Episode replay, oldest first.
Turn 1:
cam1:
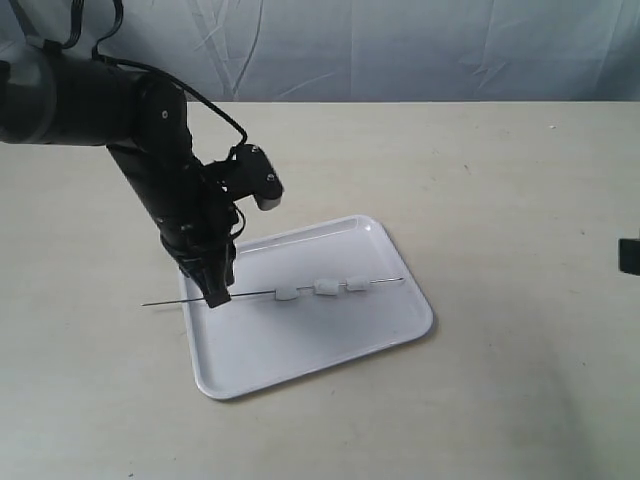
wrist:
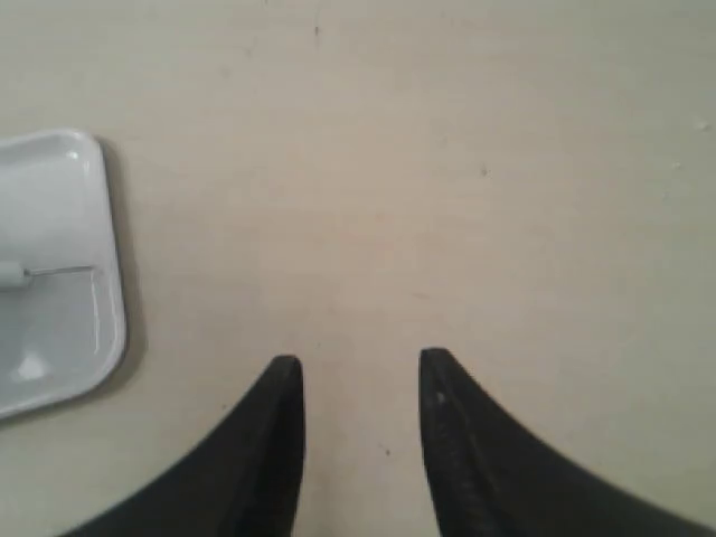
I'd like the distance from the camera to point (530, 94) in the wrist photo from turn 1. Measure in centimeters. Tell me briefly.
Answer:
Roughly 40.1 centimeters.
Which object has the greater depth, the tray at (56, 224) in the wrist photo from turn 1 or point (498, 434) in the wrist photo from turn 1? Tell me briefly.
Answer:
I think the tray at (56, 224) in the wrist photo from turn 1.
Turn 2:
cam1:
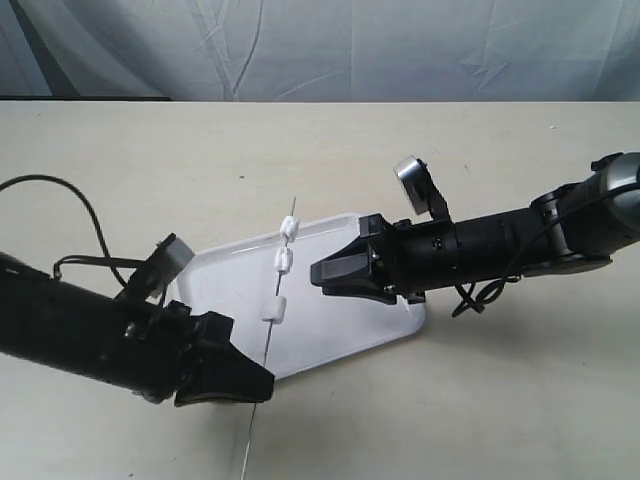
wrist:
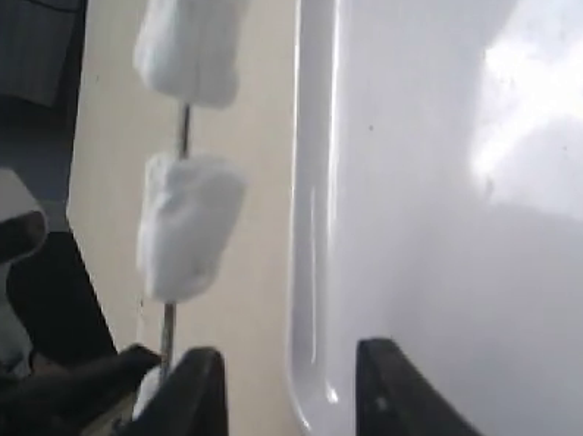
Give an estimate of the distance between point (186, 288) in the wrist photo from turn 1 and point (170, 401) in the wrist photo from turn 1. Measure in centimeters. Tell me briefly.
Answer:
About 6.7 centimeters apart.
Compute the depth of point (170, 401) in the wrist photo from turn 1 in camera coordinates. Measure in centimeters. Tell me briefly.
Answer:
It's roughly 30.5 centimeters from the lens.
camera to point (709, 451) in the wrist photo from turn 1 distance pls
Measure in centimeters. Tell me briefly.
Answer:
Maybe 29.0 centimeters.
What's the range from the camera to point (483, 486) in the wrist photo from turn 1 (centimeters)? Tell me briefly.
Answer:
6.9 centimeters, roughly.
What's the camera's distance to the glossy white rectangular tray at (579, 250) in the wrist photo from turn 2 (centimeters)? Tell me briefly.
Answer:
I'd say 16.7 centimeters.
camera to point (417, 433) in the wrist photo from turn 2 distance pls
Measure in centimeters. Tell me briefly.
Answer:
8.7 centimeters from the camera.
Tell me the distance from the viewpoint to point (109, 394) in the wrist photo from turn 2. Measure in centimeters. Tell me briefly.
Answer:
It's 24.3 centimeters away.
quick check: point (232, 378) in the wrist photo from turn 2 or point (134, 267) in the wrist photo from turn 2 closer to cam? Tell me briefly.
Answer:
That's point (232, 378) in the wrist photo from turn 2.
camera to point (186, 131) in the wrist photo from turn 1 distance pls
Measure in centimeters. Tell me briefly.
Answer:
It's about 38.9 centimeters away.
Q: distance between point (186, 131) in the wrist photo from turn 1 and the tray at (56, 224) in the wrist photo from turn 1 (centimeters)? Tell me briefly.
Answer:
Just about 10.4 centimeters.
